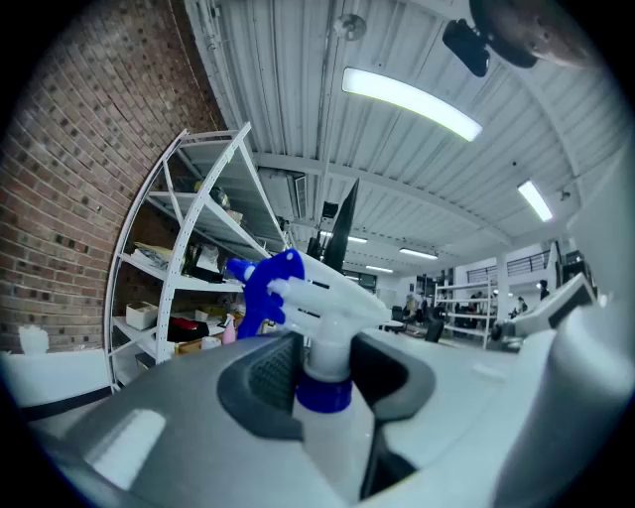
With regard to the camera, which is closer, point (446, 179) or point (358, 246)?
point (446, 179)

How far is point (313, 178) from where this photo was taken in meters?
2.23

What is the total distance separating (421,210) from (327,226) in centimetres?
200.8

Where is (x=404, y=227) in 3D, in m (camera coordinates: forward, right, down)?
(3.015, 1.859, -0.553)

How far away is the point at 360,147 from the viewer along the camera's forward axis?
1.60 metres

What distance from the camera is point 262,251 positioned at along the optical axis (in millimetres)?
1491

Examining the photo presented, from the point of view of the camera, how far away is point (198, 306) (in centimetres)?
129.6

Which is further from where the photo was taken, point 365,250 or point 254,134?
point 365,250

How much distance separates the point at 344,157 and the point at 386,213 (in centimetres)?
143.9

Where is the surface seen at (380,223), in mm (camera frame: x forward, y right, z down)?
(3114, 1331, -638)

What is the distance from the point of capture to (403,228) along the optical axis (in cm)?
306.6

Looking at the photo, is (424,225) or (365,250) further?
(365,250)

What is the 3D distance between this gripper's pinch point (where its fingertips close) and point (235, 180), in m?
1.35

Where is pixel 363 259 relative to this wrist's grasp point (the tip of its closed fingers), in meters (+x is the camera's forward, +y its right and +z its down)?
(3.834, 1.178, 0.127)

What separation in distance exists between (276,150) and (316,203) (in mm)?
1264

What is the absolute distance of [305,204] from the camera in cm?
262.3

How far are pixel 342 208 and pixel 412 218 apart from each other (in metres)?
2.62

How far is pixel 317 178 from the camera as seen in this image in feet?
7.25

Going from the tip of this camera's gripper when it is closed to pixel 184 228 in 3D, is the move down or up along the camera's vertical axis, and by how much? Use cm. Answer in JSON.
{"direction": "up", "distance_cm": 15.7}

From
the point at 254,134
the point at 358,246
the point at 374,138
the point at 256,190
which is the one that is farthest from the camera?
the point at 358,246

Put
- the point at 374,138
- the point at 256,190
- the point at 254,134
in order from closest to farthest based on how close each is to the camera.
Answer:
the point at 256,190 → the point at 374,138 → the point at 254,134

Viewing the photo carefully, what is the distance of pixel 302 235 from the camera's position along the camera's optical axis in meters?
4.34

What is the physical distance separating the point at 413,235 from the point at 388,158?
2238 mm

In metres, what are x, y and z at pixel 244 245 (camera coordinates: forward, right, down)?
(1.394, -0.745, -0.072)

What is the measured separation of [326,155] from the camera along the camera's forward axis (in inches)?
67.94

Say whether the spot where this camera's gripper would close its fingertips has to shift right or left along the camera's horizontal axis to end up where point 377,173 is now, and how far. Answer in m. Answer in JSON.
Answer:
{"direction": "right", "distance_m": 0.830}

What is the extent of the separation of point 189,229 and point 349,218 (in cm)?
71.4
